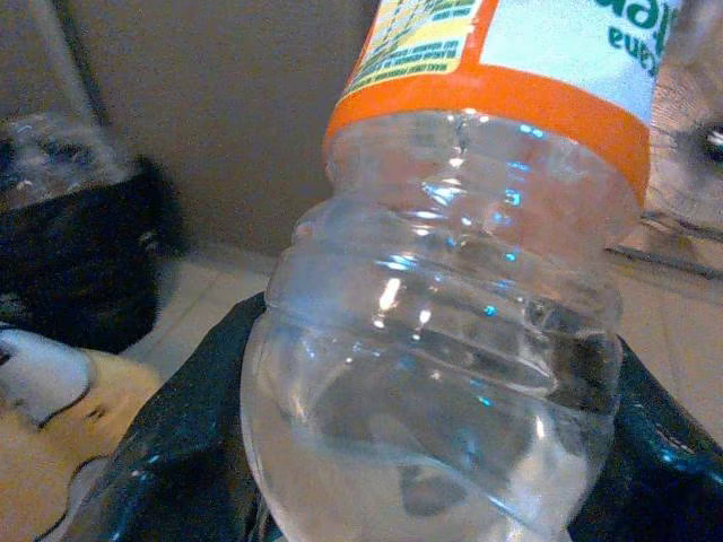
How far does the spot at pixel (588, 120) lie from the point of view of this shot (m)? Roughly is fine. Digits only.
0.06
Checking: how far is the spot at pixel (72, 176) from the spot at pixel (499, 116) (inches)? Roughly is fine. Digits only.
40
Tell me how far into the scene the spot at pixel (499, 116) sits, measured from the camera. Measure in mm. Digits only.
65
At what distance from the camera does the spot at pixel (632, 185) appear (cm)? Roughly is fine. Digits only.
7
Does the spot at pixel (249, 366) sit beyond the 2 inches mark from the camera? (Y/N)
Y.
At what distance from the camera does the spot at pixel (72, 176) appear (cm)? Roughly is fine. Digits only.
88
